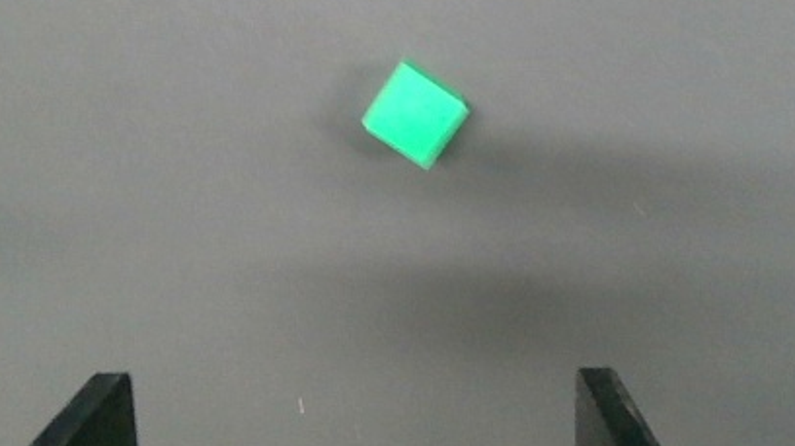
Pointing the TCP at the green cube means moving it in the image up.
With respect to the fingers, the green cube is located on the right.
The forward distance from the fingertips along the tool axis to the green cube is 20 cm.
